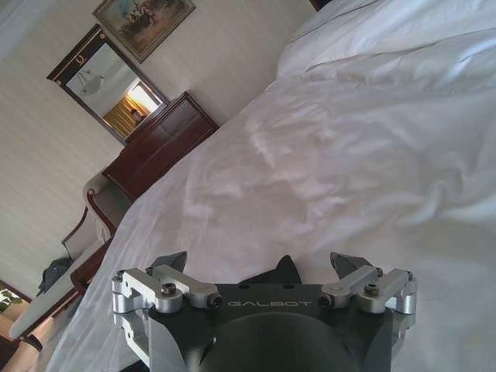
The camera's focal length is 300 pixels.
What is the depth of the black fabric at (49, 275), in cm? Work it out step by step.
Physical span ≈ 48.9 cm
Edges: (38, 288), (66, 258)
Apparent span = sqrt((66 - 38)^2 + (288 - 258)^2) = 41 px
Depth = focal length * physical span / apparent span = 300 * 48.9 / 41 = 357.8 cm
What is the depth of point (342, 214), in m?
0.377
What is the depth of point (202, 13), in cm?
304.0
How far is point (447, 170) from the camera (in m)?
0.303
